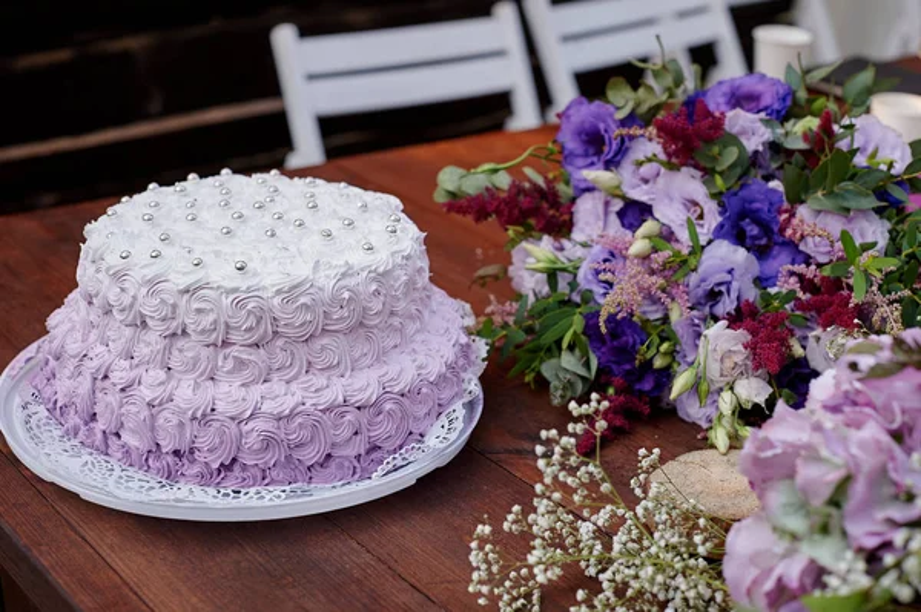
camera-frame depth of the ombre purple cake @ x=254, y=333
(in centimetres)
Roughly 122.9 centimetres
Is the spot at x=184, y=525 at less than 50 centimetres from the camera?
No
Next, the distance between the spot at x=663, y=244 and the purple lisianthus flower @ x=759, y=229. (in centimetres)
Roughly 7.0 centimetres
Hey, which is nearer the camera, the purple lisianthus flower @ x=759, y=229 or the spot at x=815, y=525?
The spot at x=815, y=525
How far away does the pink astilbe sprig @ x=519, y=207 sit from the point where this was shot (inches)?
Roughly 56.0 inches
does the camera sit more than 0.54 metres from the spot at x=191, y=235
Yes
